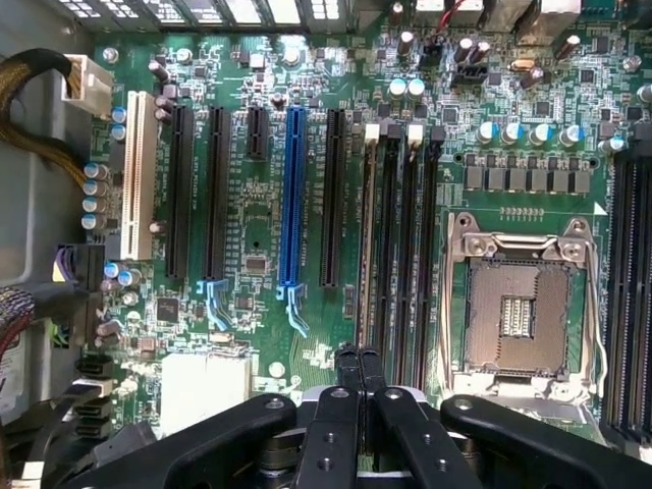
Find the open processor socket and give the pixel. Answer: (x=522, y=306)
